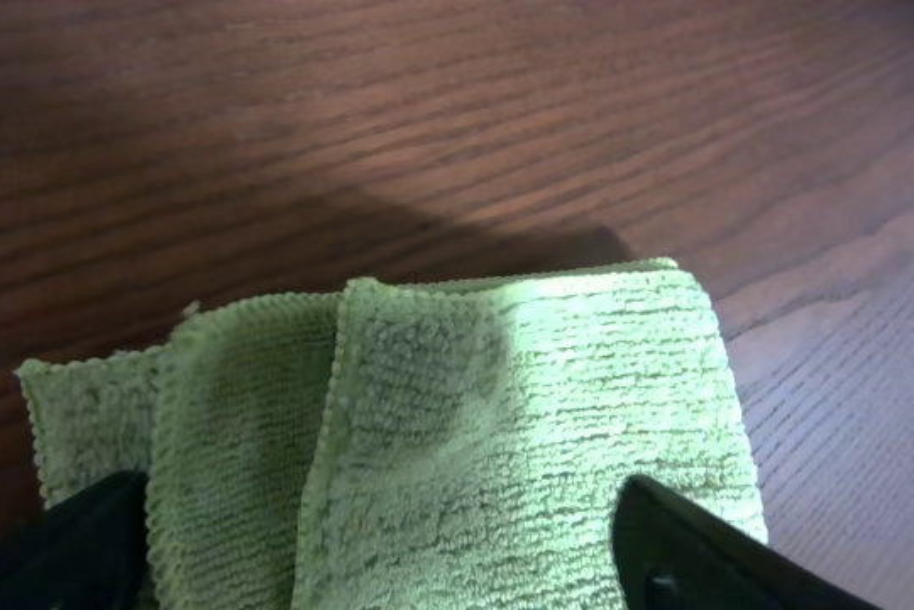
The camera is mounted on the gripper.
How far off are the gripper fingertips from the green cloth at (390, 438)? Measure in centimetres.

approx. 1cm

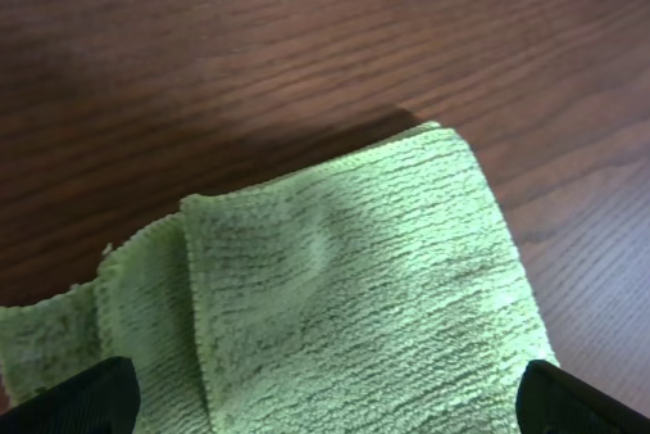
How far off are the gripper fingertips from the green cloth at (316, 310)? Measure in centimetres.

approx. 3cm

